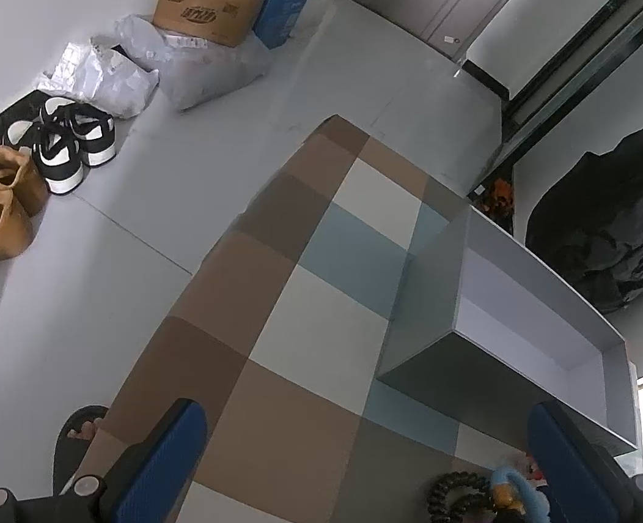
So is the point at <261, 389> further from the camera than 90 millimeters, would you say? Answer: Yep
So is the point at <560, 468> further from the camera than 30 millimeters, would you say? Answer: Yep
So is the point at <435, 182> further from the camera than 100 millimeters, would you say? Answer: Yep
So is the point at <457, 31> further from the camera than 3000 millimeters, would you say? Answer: Nope
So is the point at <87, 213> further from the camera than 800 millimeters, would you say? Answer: Nope
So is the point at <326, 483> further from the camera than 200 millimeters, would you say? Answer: Nope
